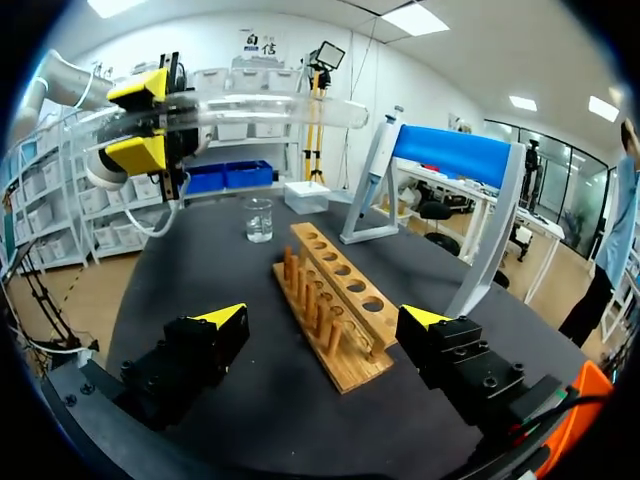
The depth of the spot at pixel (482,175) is 0.7 feet.
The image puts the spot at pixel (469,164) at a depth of 0.8 feet.
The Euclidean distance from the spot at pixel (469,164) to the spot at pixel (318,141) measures 6.4 feet.
